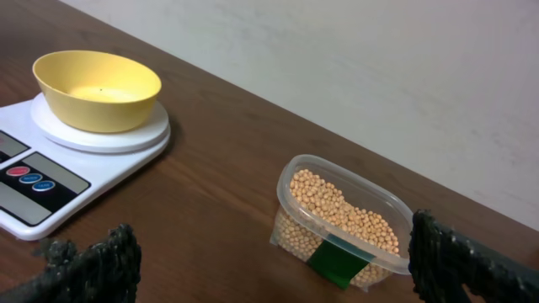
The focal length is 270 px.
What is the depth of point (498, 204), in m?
0.58
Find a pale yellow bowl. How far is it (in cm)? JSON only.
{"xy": [99, 87], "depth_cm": 33.8}
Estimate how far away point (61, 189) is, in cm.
24.0
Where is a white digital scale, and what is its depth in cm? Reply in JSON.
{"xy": [64, 163], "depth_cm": 26.1}
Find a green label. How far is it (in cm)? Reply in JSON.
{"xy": [333, 262], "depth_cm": 26.7}
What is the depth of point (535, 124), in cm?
49.5
